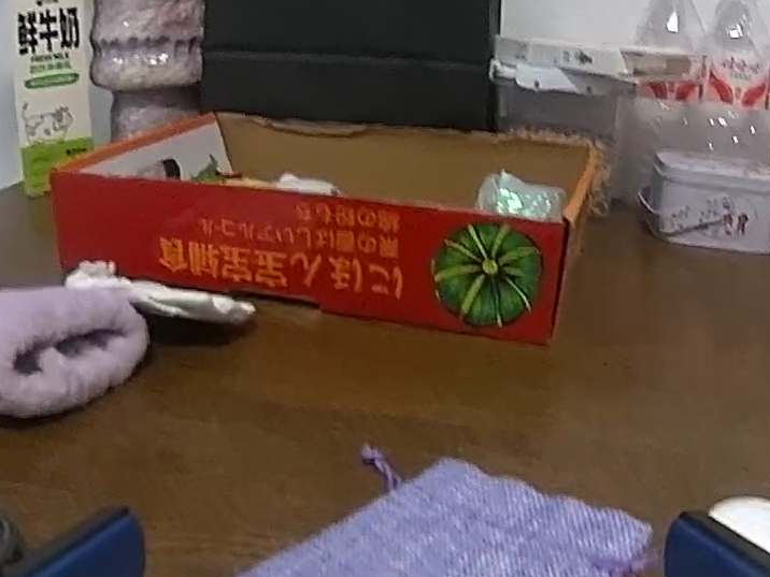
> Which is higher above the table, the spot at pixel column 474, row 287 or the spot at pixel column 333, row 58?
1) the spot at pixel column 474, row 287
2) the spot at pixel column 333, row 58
2)
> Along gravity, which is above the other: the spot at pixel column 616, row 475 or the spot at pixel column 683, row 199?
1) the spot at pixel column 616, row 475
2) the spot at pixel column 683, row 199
2)
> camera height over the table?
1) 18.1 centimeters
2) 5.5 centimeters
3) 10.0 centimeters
1)
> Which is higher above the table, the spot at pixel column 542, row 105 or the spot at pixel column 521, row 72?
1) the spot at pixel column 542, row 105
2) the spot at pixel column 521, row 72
2)
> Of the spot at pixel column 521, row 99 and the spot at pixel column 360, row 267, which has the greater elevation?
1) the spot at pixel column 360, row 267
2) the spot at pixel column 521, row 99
2)
